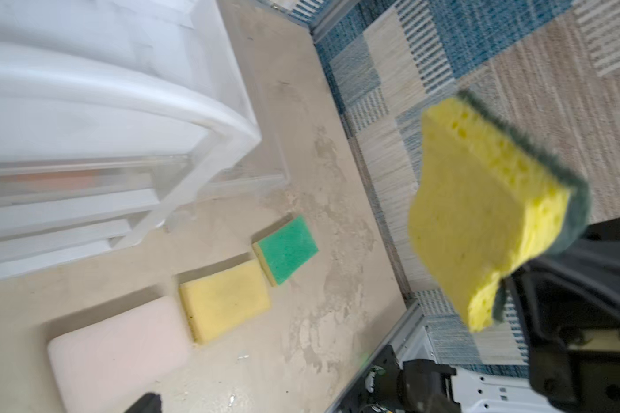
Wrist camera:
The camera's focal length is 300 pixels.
Moving the gripper 0.1 m ahead, are its fingertips carried past the yellow block at (224, 298)?
(A) Yes
(B) No
Answer: (B)
Which direction should the gripper move sideways to give the pale sponge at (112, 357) a wide berth?
(A) left
(B) right
Answer: (B)
Relative to the yellow block at (224, 298), is the gripper on the right or the left in this photo?
(A) right
(B) left
Answer: (A)
